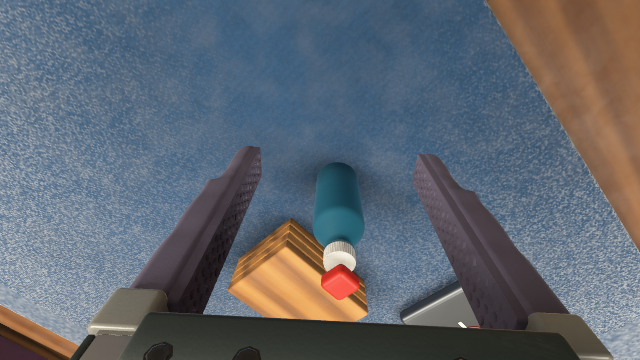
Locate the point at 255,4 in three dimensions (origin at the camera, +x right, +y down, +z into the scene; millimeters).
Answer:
(-73, -199, 359)

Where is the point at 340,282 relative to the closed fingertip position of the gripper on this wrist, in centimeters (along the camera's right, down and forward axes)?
(0.9, 9.9, 11.1)

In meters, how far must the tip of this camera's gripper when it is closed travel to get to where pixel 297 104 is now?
0.263

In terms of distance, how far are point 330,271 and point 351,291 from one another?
0.084ft

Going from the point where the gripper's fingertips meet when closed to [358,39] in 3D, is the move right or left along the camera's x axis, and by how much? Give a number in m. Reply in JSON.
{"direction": "right", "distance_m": 0.036}

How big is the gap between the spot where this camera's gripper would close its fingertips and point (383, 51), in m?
0.264

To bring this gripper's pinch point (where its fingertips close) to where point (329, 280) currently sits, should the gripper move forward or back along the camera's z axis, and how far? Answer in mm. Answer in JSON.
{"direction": "forward", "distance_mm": 113}

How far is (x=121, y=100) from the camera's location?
1.368 feet

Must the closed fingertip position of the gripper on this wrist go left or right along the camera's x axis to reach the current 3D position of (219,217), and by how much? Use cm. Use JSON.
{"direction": "left", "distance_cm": 4.4}

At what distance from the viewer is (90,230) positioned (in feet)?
1.712

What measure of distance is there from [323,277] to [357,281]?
31mm

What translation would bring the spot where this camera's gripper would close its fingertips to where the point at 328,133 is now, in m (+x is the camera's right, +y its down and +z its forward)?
(0.002, -0.055, 0.261)

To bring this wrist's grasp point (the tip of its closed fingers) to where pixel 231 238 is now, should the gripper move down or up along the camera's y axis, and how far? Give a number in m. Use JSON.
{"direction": "down", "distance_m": 0.030}

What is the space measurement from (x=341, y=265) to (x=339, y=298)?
3.2 centimetres

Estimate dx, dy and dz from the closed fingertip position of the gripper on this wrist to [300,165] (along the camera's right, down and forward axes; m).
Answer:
(-0.037, -0.013, 0.285)

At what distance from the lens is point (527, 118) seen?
41.0 centimetres

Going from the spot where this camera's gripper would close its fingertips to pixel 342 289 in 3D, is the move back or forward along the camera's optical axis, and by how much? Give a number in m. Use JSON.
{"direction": "forward", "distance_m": 0.115}

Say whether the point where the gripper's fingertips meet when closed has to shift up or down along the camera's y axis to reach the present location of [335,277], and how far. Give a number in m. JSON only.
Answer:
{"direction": "down", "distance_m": 0.094}

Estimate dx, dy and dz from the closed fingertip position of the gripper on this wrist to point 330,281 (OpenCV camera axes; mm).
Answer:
(0, 98, 113)

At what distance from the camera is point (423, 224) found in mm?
494
